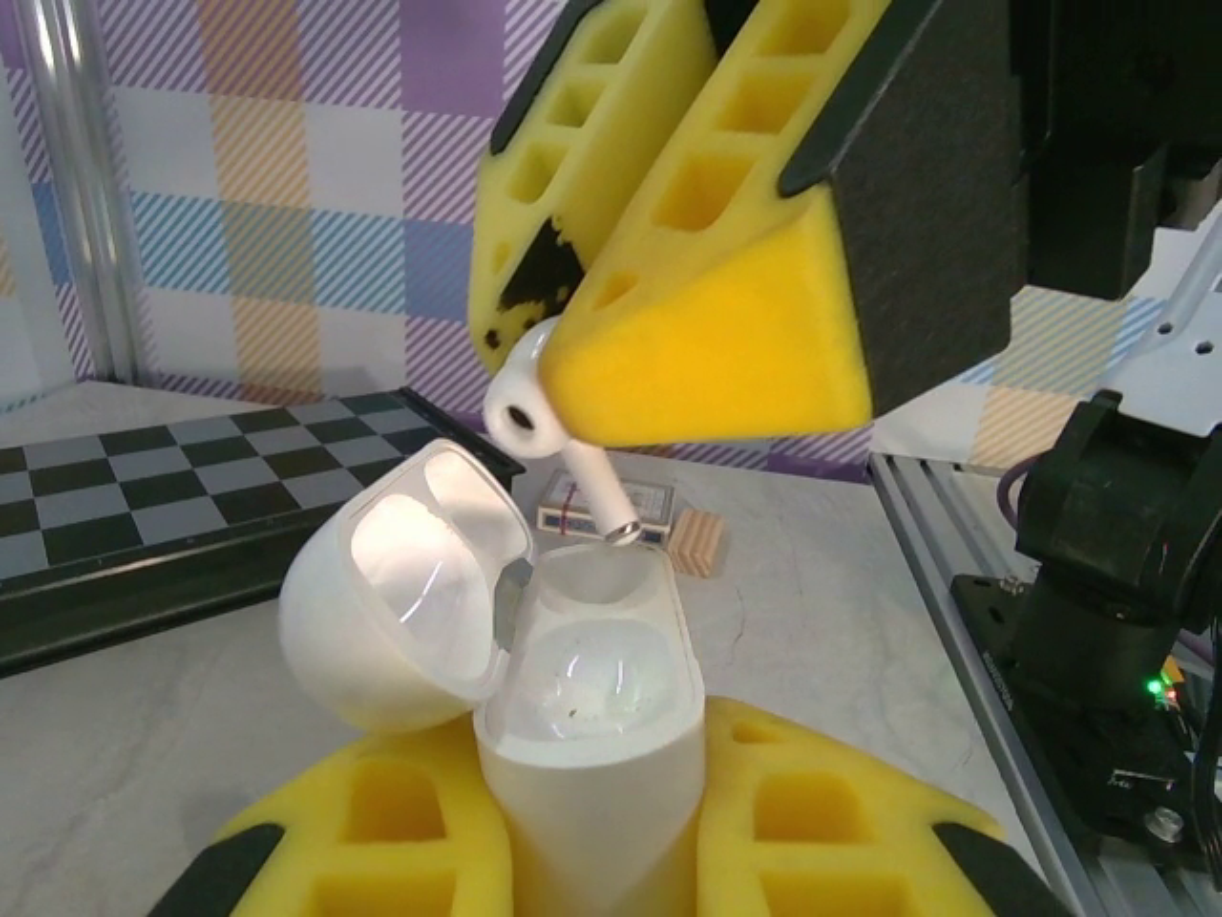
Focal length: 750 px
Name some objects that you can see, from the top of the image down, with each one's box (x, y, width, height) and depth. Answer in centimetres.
1. black checkered chessboard: [0, 394, 439, 191], 41.2 cm
2. small matchbox: [537, 470, 137, 76], 49.9 cm
3. small wooden block: [666, 508, 60, 71], 48.5 cm

